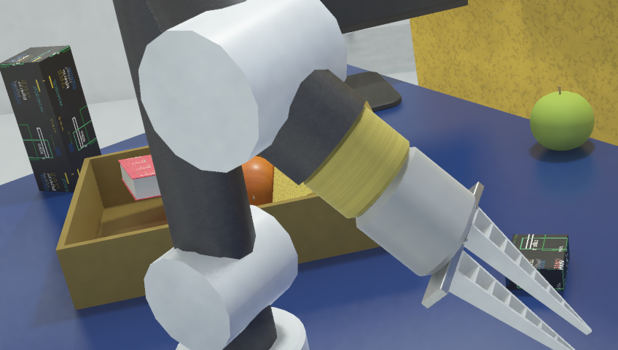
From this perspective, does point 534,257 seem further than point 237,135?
Yes

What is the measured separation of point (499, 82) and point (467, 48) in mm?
89

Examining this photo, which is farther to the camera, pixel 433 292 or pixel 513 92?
pixel 513 92

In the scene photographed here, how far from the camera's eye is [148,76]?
56.4 centimetres

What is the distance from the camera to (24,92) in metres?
1.261

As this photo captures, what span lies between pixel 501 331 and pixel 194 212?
303 millimetres

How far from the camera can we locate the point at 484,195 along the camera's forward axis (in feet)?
3.534

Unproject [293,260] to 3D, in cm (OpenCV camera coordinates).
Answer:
(-1.4, 7.5, 80.6)

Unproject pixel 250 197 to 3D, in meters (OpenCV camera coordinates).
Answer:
(-0.070, 0.027, 1.097)

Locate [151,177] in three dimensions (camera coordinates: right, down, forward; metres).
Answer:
(-0.173, 0.003, 1.011)

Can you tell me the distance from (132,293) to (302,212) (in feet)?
0.677

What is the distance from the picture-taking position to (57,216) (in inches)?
48.91

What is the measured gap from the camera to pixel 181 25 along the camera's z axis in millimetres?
545

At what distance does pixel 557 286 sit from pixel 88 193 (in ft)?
1.936

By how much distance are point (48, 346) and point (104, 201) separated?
0.318 metres

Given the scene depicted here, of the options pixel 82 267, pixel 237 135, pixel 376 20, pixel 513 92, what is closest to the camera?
pixel 237 135

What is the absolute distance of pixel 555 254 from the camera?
885mm

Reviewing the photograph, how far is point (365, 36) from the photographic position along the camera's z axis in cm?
298.4

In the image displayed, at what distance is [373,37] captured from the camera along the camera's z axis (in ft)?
9.713

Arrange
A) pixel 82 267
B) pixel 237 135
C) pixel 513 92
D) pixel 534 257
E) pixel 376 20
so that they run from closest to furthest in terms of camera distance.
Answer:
pixel 237 135, pixel 534 257, pixel 82 267, pixel 376 20, pixel 513 92

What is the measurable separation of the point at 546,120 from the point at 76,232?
57.3cm

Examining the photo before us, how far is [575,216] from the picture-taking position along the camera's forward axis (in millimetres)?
995
